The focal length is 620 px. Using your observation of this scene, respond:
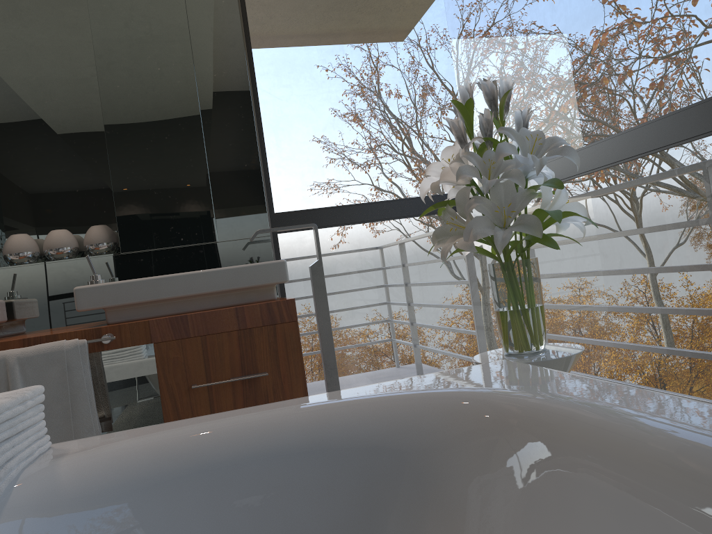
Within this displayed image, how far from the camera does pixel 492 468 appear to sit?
1.08 meters

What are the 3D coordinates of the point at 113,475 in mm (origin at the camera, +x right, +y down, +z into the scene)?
(-441, 390, 1121)

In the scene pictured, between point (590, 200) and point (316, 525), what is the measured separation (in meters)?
3.48

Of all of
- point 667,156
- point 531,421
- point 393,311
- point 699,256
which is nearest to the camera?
point 531,421

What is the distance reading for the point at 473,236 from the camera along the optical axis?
1586 millimetres

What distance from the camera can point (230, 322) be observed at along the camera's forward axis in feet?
7.20

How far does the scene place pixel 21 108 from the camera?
2700 mm

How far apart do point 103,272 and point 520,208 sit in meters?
1.75

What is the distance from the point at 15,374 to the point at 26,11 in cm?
170

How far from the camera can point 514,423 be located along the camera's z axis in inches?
42.5

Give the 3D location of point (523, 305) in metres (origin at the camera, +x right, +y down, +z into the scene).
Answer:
(0.45, 0.12, 1.66)

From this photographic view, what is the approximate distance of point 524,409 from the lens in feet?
3.56

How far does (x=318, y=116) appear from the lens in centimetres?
540

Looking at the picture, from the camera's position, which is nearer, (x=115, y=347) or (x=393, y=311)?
(x=115, y=347)

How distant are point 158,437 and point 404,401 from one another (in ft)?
1.62

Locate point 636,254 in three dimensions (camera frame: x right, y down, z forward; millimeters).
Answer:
(1684, -36, 3701)

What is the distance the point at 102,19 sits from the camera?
101 inches

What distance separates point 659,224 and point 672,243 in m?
0.13

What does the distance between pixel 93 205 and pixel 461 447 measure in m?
2.19

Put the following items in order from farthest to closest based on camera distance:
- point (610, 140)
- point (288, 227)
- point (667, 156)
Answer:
1. point (667, 156)
2. point (288, 227)
3. point (610, 140)

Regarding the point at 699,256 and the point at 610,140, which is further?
the point at 699,256

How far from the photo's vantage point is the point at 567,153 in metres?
1.59

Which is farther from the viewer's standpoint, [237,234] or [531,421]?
[237,234]
